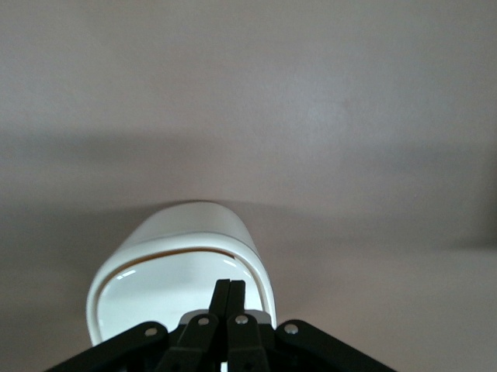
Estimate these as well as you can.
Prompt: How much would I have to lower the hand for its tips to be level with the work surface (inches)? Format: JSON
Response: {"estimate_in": 7.2}

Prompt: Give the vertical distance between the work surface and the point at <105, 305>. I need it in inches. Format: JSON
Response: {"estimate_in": 5.3}

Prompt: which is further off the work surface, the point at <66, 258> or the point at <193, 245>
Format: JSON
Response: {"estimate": "point at <193, 245>"}

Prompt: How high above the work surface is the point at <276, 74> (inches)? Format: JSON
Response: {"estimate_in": 0.0}

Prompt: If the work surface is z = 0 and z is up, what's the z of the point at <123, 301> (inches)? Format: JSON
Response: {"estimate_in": 5.3}

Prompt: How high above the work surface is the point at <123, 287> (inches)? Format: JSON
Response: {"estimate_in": 5.3}

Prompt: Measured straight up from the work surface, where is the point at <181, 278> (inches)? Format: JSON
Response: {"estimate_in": 5.4}

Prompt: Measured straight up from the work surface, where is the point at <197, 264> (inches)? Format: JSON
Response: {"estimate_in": 5.4}

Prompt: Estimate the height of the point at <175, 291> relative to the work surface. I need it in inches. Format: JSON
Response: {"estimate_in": 5.4}

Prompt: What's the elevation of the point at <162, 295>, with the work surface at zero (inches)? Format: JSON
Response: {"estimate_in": 5.3}

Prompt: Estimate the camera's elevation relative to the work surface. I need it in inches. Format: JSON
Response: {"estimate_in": 12.7}

